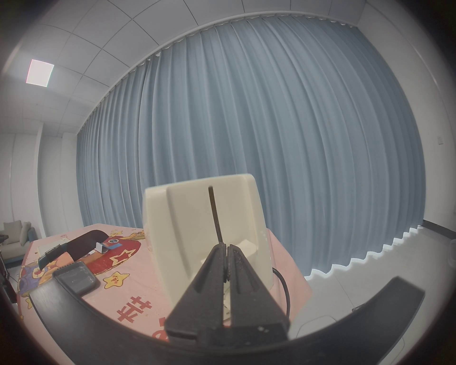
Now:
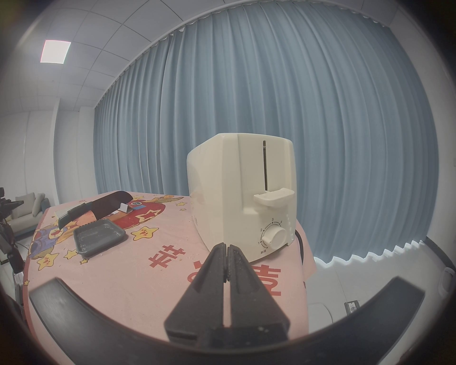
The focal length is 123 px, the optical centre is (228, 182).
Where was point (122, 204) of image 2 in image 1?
[97, 244]
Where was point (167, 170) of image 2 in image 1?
hidden
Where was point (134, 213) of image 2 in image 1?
[109, 254]
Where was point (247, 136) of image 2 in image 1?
[183, 185]
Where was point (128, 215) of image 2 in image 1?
[103, 256]
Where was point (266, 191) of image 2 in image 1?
hidden
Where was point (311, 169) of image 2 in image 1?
[295, 182]
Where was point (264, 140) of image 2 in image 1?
[211, 185]
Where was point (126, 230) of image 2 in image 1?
[98, 276]
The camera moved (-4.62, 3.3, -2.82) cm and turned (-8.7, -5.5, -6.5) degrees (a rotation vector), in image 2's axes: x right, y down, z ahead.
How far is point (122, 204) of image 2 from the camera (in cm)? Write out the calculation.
Match in image 1: (97, 244)
Lens distortion: too large to triangulate
Depth ≈ 34.4 cm
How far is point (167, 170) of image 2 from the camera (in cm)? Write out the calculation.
Match in image 1: hidden, so can't triangulate
Depth ≈ 113.6 cm
